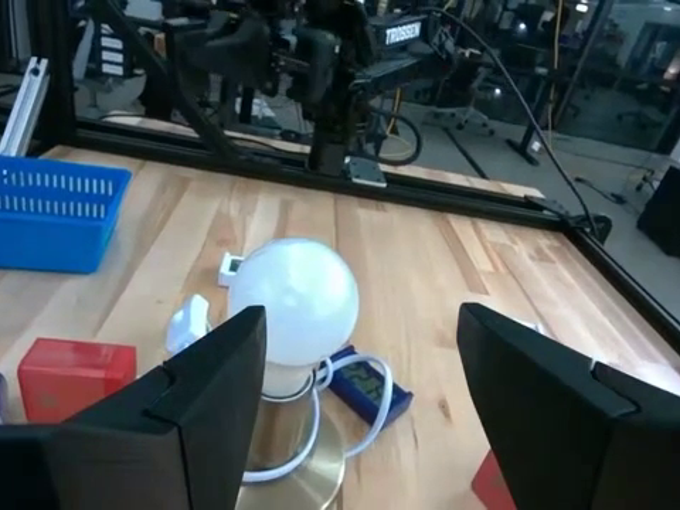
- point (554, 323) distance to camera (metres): 0.48
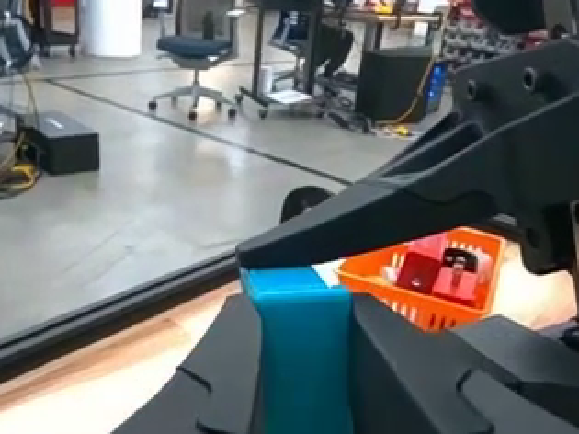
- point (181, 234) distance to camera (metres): 2.57
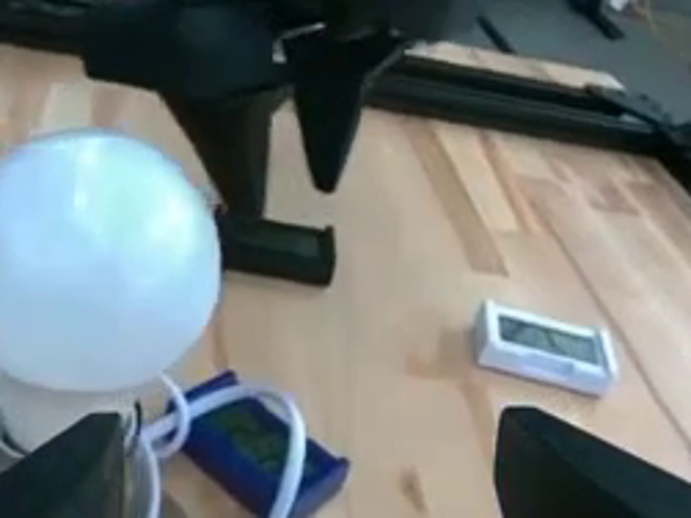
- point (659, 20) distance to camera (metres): 4.39
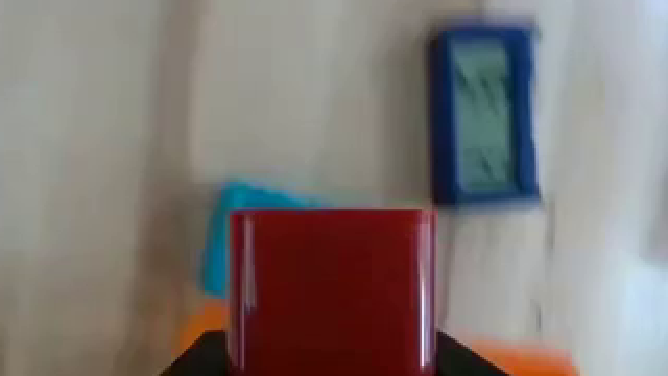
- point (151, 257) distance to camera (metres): 0.22
